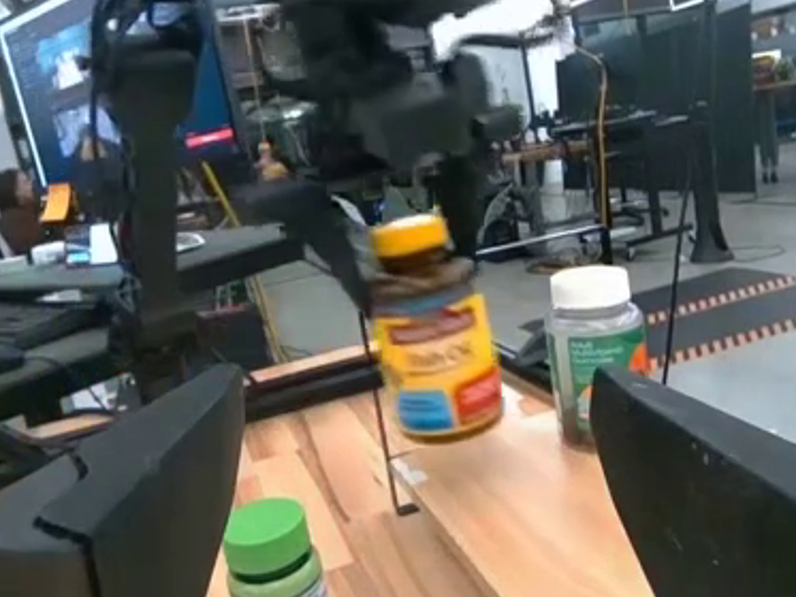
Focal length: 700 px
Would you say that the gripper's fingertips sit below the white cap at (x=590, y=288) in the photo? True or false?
true
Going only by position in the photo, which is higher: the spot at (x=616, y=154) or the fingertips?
the spot at (x=616, y=154)
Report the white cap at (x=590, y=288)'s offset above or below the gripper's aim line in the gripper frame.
down: 11.1 cm
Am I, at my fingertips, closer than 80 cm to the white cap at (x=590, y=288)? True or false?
true
